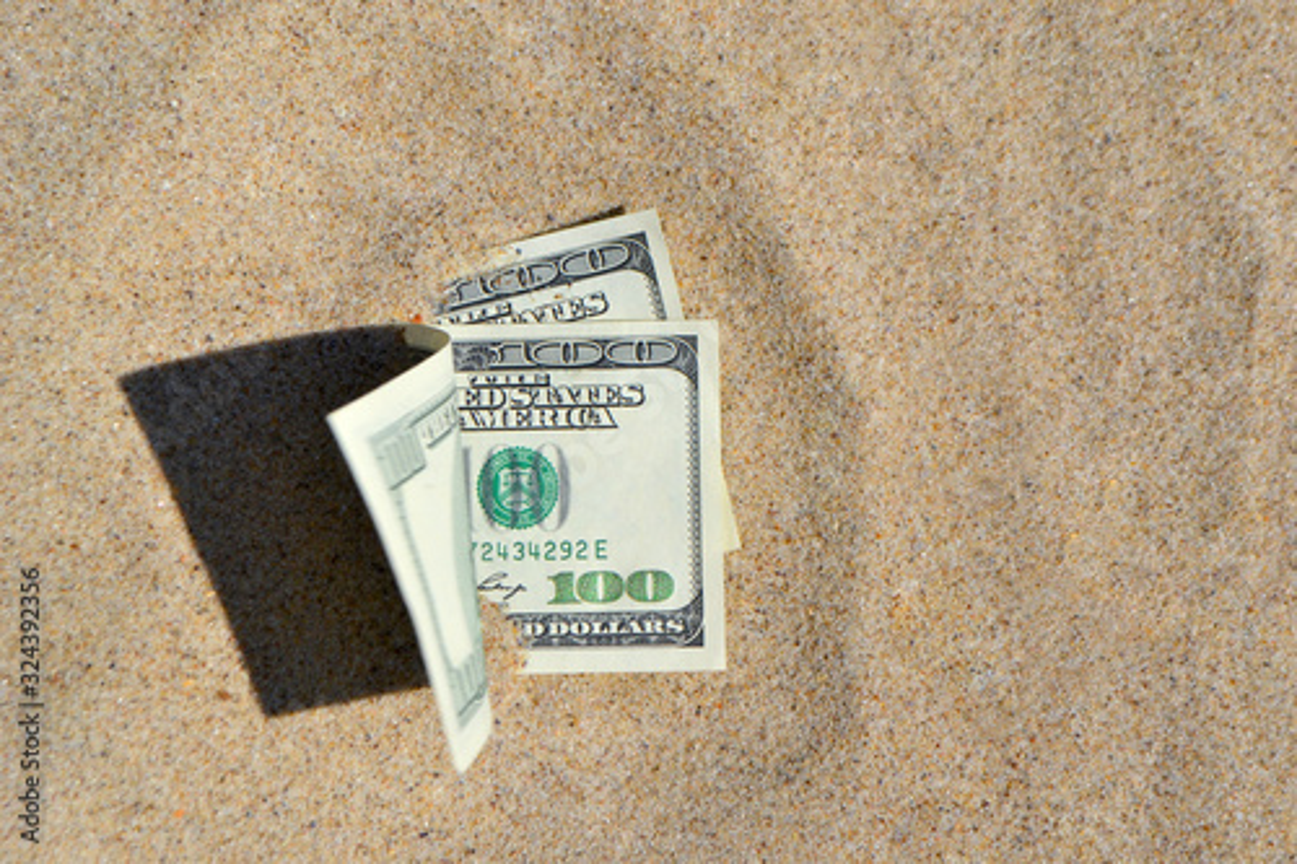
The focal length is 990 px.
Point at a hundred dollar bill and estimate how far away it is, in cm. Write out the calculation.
Location: (424, 533)
Endpoints: (392, 382), (470, 761)
Size in pixels = √((470 - 392)² + (761 - 382)²) = 387 px
Actual size ≈ 6.6 cm
Distance = focal length · actual size / size in pixels = 990 · 6.6 / 387 = 16.9 cm
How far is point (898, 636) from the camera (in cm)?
18.9
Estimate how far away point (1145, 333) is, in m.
0.190
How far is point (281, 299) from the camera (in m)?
0.181
